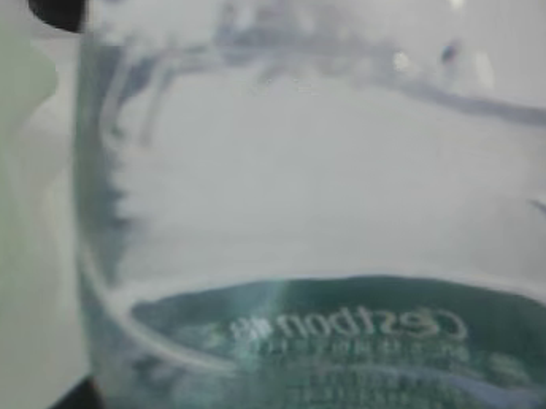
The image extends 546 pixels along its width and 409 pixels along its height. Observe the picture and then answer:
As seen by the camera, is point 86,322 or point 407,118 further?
point 407,118

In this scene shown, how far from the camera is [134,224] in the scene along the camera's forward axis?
0.772 ft

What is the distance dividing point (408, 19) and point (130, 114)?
122 mm

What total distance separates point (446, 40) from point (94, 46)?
0.447 feet

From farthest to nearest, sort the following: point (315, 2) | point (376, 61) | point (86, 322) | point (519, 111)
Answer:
point (315, 2), point (376, 61), point (519, 111), point (86, 322)

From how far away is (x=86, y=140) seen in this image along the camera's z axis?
262 millimetres

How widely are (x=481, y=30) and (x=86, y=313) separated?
0.623 feet

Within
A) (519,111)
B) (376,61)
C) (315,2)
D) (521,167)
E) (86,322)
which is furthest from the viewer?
(315,2)

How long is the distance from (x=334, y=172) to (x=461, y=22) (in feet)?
0.346

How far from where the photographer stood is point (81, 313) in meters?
0.216

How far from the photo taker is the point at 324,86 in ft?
0.926

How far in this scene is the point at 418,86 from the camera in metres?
0.283

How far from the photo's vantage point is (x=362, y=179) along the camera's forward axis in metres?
0.248

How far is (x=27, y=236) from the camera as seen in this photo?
0.234 m

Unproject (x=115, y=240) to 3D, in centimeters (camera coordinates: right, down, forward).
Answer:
(-4.5, 1.0, 23.2)

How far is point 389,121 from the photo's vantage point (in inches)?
10.59

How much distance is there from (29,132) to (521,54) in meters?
0.183

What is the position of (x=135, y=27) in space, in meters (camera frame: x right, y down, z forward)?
(-0.053, -0.069, 0.304)

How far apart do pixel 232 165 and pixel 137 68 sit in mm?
62

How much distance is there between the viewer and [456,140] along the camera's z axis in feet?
0.857

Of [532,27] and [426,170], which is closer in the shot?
[426,170]

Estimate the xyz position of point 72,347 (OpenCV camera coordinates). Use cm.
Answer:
(-5.0, 3.6, 20.7)

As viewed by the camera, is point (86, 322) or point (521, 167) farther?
point (521, 167)
